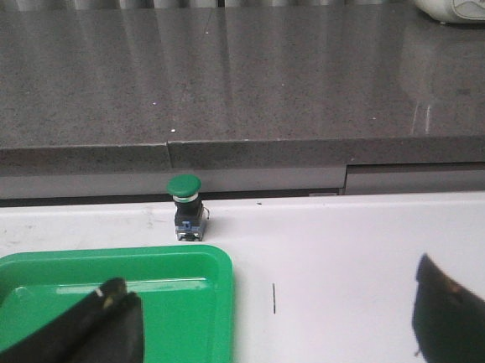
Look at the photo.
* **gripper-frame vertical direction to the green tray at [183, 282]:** down
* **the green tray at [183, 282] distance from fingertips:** 352 millimetres
